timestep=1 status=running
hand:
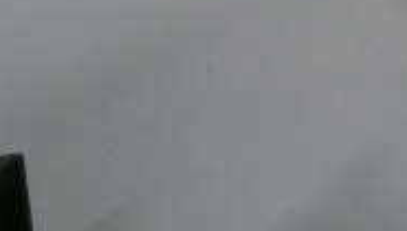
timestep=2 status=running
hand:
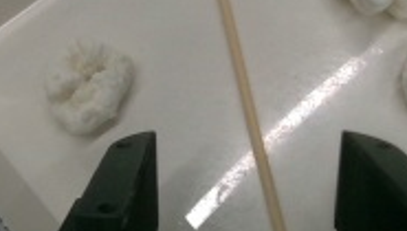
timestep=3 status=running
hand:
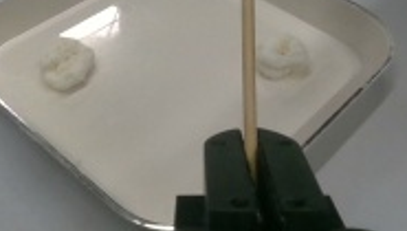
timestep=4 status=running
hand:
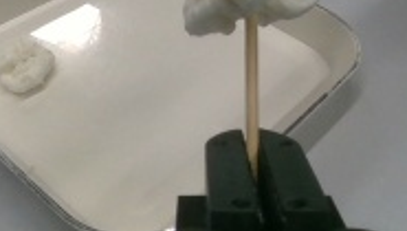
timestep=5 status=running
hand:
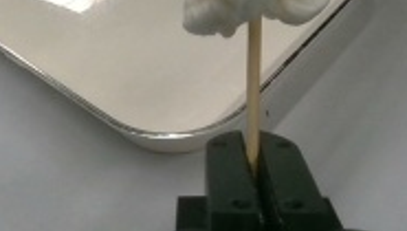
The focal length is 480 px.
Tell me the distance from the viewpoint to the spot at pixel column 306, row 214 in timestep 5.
About 7.4 centimeters
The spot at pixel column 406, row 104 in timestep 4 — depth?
About 21.2 centimeters
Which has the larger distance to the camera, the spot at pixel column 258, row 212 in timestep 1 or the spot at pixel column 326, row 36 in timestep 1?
The spot at pixel column 326, row 36 in timestep 1
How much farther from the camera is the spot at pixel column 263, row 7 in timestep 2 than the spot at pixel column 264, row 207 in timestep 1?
2.3 centimeters
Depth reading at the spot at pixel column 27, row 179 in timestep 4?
About 14.9 centimeters
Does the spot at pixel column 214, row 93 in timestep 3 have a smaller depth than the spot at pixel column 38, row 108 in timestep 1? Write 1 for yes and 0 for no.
0
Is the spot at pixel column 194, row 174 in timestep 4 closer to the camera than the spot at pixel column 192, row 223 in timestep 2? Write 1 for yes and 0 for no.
0
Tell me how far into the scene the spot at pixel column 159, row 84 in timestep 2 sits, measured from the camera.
About 13.4 centimeters
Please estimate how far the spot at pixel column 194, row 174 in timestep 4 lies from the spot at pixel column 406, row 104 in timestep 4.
About 10.3 centimeters
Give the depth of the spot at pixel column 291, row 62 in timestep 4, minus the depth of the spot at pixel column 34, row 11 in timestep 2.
7.7 centimeters
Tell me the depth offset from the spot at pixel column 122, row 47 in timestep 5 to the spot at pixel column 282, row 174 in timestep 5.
About -10.6 centimeters
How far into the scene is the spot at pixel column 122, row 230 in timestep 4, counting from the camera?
About 15.8 centimeters
